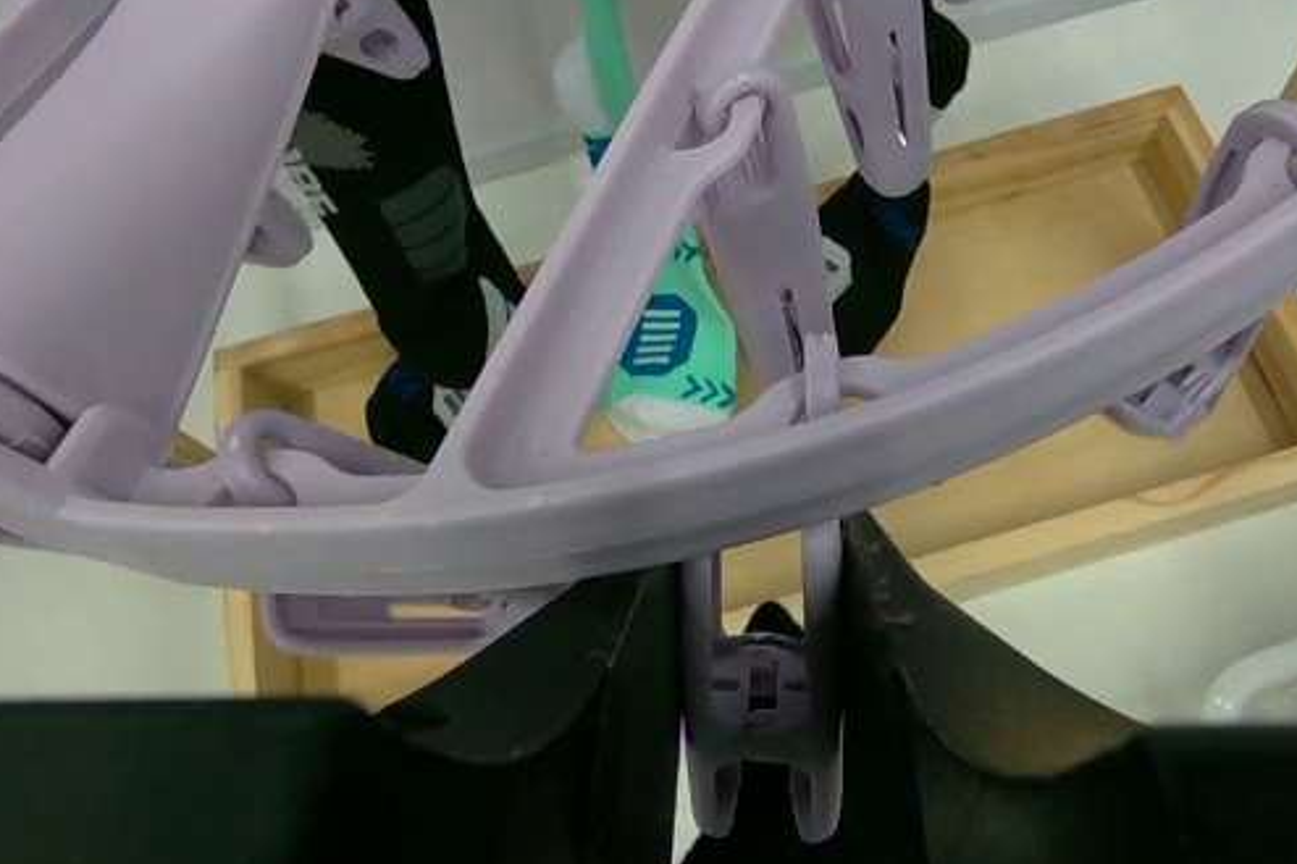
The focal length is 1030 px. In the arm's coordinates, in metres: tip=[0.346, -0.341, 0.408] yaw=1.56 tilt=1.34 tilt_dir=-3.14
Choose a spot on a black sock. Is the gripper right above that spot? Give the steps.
Black sock: at (379, 169)
Going straight down, the gripper lands at: (816, 794)
Error right in the image ~ -0.153 m
Error up in the image ~ 0.196 m
Image right, in the arm's axes = (cos(yaw), sin(yaw)) = (cos(1.56), sin(1.56)) = (0.011, 1.000)
Image up, in the arm's axes = (-sin(yaw), cos(yaw)) = (-1.000, 0.011)
Move = error right * image right + error up * image up = -0.153 * (0.011, 1.000) + 0.196 * (-1.000, 0.011) = (-0.198, -0.151) m
New position = tip + move = (0.346, -0.341) + (-0.198, -0.151) = (0.148, -0.492) m
Distance to move = sqrt((-0.198)**2 + (-0.151)**2) = 0.249 m
Lined up (within 0.02 m)? 0.249 >= 0.02, so no
